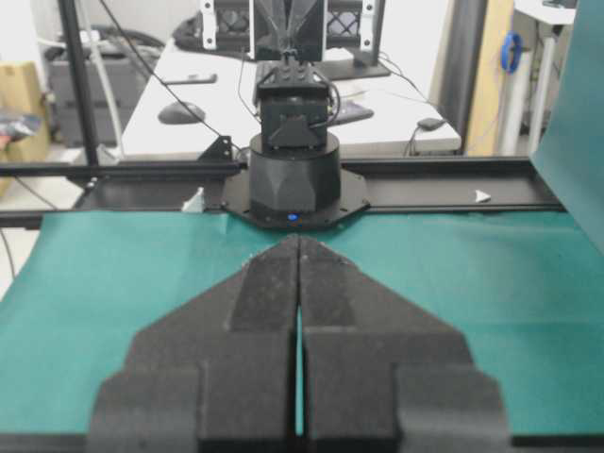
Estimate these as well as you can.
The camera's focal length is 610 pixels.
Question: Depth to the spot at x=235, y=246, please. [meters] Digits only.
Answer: 0.754

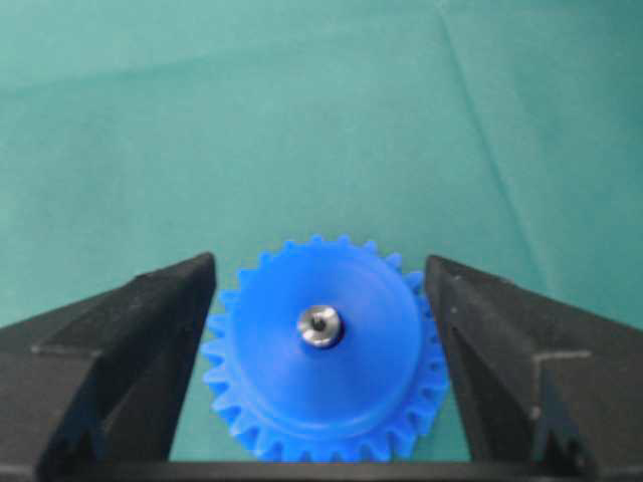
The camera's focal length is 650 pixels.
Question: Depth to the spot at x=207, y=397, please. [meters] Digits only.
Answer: 0.233

